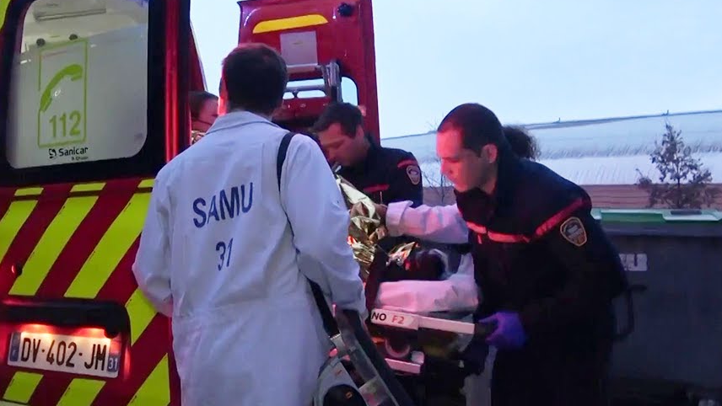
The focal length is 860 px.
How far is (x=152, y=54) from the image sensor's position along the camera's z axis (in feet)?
8.51

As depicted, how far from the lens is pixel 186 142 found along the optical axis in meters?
2.59

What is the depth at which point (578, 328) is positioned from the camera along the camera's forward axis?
2.88 metres

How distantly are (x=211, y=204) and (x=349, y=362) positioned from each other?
1.71 ft

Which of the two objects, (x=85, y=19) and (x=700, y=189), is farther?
(x=700, y=189)

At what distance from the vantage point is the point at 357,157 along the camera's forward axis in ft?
13.6

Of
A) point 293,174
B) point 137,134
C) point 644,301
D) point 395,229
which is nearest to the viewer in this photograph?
point 293,174

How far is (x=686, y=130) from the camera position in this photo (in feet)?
42.7

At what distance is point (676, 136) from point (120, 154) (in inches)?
447

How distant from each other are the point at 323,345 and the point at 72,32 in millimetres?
1532

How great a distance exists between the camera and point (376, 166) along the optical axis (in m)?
4.22

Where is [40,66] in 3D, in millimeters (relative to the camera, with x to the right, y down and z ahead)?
(-1111, -473, 2903)

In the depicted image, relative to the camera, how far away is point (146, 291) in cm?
225

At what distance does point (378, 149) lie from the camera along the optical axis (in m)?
4.27

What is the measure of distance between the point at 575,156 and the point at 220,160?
523 inches

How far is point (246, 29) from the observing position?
5.36 m

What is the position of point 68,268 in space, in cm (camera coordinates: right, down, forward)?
(-95, 21, 274)

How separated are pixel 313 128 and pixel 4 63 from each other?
1.70m

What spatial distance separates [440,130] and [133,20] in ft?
3.61

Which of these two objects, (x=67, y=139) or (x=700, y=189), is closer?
(x=67, y=139)

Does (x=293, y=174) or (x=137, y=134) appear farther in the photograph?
(x=137, y=134)

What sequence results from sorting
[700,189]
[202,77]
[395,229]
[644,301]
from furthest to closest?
1. [700,189]
2. [644,301]
3. [202,77]
4. [395,229]

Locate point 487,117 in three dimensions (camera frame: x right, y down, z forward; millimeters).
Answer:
(428, -292, 2963)
